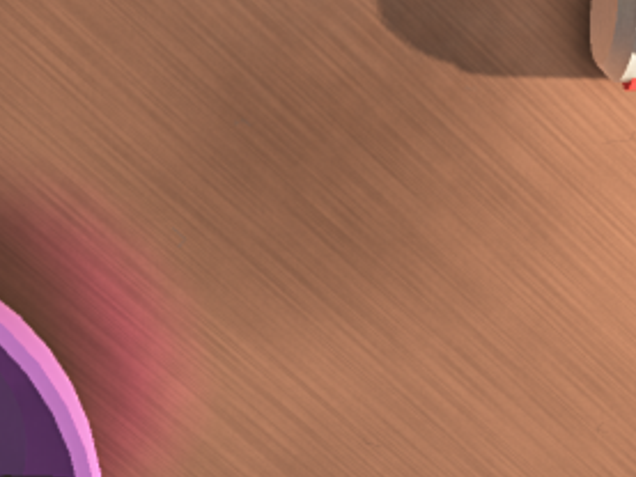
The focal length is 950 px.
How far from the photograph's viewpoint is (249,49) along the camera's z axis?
0.618 feet

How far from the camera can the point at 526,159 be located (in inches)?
7.51

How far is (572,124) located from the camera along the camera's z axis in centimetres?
18.9

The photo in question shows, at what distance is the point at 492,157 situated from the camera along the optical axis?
0.191 metres

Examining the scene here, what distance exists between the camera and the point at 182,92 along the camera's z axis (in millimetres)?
191

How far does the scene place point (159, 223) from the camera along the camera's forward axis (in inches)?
7.77

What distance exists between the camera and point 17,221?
199 mm

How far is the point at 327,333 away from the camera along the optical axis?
201mm
